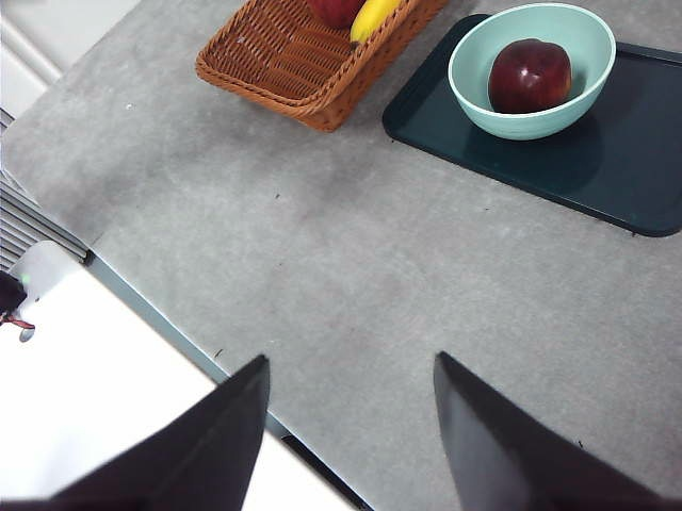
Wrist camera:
move needed by the fingertips to reach the teal bowl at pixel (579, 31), gripper frame
(Unit: millimeters)
Answer:
Right 181 mm, up 99 mm and forward 314 mm.
move needed by the fingertips to reach the black tray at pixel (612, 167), gripper frame
(Unit: millimeters)
Answer:
Right 197 mm, up 1 mm and forward 258 mm.
